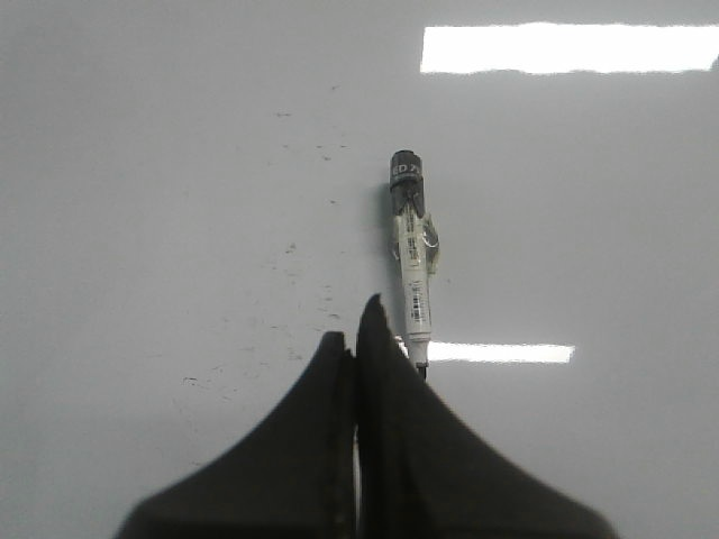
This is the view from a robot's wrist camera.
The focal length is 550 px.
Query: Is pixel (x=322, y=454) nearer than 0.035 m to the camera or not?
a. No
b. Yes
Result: a. No
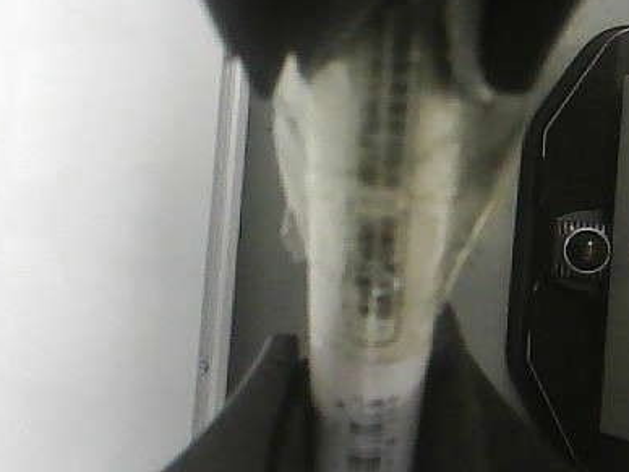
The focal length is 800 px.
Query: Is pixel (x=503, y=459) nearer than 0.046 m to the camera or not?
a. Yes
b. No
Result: b. No
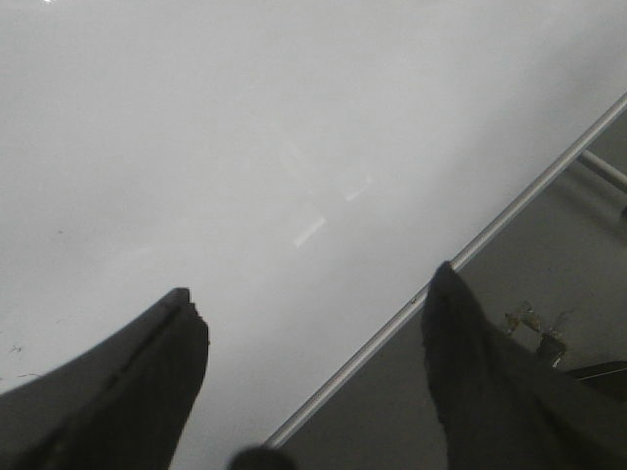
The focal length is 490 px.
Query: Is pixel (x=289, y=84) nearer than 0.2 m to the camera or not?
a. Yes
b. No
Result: b. No
